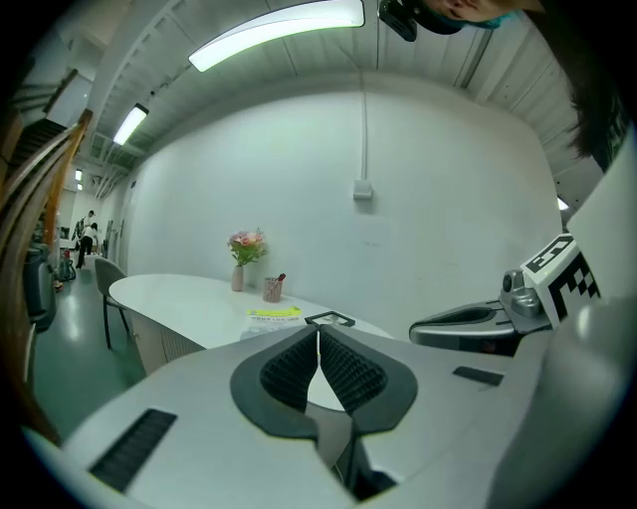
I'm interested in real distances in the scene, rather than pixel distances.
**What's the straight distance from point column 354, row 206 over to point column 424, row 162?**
0.504 meters

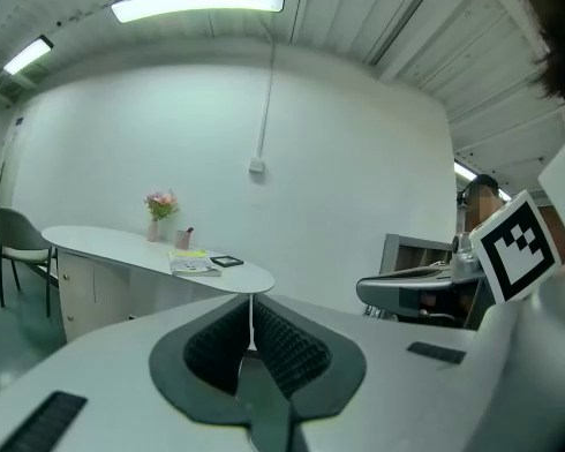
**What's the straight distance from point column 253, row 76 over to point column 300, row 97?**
0.413 meters

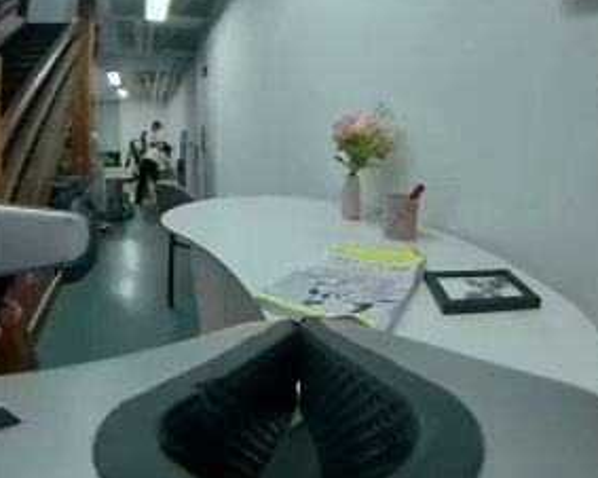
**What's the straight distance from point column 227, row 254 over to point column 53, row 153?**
2.202 meters

